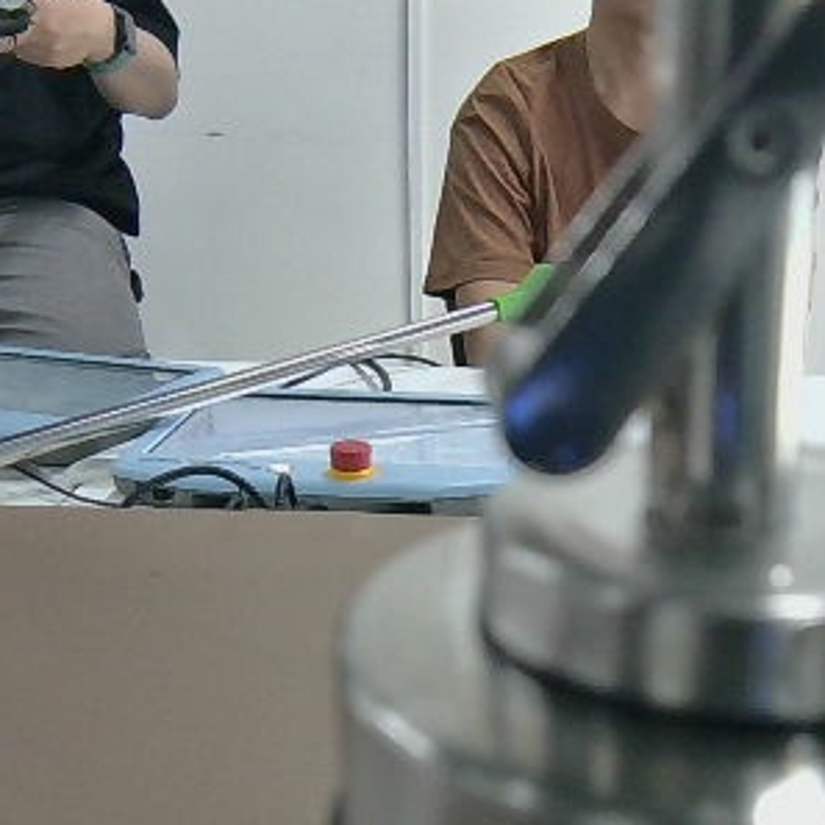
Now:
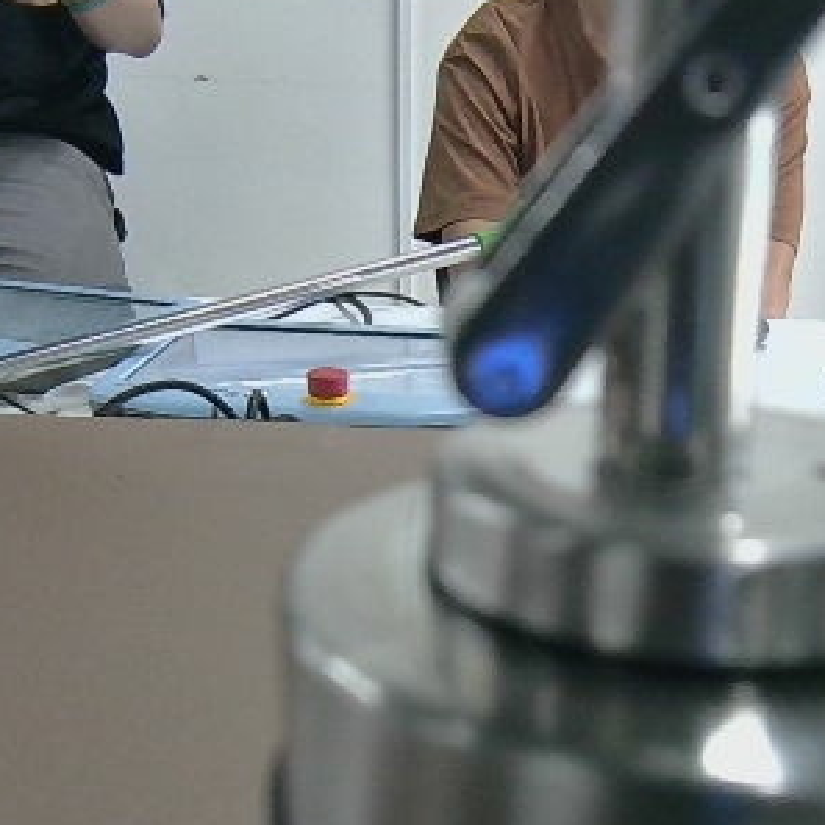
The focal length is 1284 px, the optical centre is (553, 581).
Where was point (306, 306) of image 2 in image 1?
[325, 371]
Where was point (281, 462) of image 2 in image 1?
[312, 550]
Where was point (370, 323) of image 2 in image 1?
[389, 389]
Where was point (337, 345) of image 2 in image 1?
[357, 413]
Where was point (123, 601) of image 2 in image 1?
[162, 712]
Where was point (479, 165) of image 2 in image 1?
[491, 225]
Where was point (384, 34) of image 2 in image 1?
[394, 89]
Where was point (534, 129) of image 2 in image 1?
[547, 189]
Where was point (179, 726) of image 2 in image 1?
out of view
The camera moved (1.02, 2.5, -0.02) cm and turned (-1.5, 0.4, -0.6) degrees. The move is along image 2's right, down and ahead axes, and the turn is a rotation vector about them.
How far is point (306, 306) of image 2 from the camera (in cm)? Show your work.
In image 1: (325, 371)
Lens distortion: small
Corrected for the turn = (325, 371) rotated by (1.5, -0.4, 0.6) degrees = (317, 334)
Parallax in y = 334 - 306 = 28 px
Pixels from centre = 334 - 581 = -247 px
Depth = (focal length * move down - pixels from centre * move ahead) / parallax = (1284 * 2.5 - (-247) * (-0.02)) / 28 = (3210 - 4.94) / 28 = 3205.06 / 28 = 114.5 cm
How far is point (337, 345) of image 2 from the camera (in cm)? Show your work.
In image 1: (357, 413)
Lens distortion: small
Corrected for the turn = (357, 413) rotated by (1.5, -0.4, 0.6) degrees = (349, 376)
Parallax in y = 376 - 345 = 31 px
Pixels from centre = 376 - 581 = -205 px
Depth = (focal length * move down - pixels from centre * move ahead) / parallax = (1284 * 2.5 - (-205) * (-0.02)) / 31 = (3210 - 4.1) / 31 = 3205.9 / 31 = 103.4 cm
